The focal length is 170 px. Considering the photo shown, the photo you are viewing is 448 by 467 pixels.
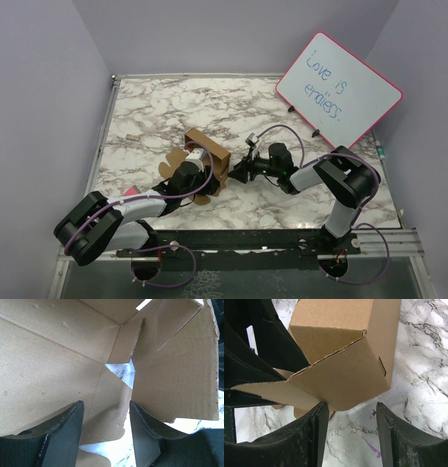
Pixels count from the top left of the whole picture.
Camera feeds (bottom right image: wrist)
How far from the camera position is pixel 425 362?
0.160 m

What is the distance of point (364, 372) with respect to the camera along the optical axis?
122mm

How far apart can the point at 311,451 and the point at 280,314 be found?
311 millimetres

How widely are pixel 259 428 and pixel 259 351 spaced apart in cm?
11.3

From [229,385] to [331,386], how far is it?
100 mm

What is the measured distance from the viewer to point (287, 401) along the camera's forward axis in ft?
0.528

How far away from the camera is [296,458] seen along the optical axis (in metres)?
0.075

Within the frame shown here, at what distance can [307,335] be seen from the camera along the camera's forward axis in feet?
0.357

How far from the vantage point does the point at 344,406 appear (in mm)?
167

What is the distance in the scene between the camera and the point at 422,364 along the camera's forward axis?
0.161m

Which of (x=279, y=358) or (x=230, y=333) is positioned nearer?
(x=230, y=333)

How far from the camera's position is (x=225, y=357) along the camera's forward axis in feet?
0.504

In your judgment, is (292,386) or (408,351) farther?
(408,351)

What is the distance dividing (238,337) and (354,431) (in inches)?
5.31

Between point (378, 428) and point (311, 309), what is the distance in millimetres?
93

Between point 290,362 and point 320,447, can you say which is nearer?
point 320,447

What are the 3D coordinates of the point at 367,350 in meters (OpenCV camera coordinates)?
(0.019, -0.019, 0.101)

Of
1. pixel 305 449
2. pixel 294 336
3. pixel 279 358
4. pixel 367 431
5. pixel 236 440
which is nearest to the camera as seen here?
pixel 305 449

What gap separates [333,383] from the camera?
127mm

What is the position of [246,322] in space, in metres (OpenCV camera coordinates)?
(-0.092, -0.064, 0.192)

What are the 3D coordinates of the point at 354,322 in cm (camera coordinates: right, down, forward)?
(1.1, -3.4, 9.5)

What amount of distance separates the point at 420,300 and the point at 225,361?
20.8cm

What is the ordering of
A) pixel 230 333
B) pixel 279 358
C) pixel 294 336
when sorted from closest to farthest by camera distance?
pixel 294 336 → pixel 230 333 → pixel 279 358
